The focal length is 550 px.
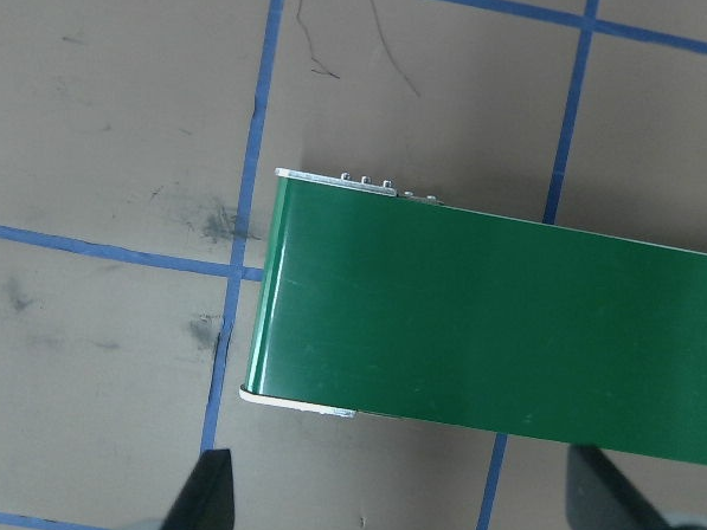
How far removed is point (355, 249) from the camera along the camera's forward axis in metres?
0.37

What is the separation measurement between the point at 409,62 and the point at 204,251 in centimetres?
21.9

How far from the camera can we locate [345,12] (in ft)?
1.38

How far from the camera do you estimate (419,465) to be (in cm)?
46.0

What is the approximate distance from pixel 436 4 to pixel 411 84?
0.210 feet

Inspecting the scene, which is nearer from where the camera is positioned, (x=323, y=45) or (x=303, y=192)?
(x=303, y=192)

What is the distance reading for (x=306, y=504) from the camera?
18.12 inches

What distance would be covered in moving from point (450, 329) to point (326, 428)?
147 mm

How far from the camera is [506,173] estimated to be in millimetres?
438

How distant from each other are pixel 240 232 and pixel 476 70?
0.23m

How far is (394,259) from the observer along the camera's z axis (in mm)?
375

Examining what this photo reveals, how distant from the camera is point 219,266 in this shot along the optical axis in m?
0.44

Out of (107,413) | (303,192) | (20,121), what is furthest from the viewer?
(107,413)

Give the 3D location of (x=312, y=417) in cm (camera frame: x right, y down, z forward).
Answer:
(-3.4, 12.5, 45.2)

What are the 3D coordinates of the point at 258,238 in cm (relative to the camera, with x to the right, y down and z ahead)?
(-7.5, -2.1, 43.6)

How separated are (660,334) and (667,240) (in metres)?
0.10

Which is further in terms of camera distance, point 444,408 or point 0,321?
point 0,321

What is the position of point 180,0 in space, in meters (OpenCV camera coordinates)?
(-0.131, -0.201, 0.414)

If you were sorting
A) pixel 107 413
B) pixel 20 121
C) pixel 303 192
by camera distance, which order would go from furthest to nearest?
pixel 107 413, pixel 20 121, pixel 303 192

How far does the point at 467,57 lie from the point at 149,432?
1.295 feet

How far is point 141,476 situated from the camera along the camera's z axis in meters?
0.45

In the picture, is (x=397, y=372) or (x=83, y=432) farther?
(x=83, y=432)

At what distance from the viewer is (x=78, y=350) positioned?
1.443 ft
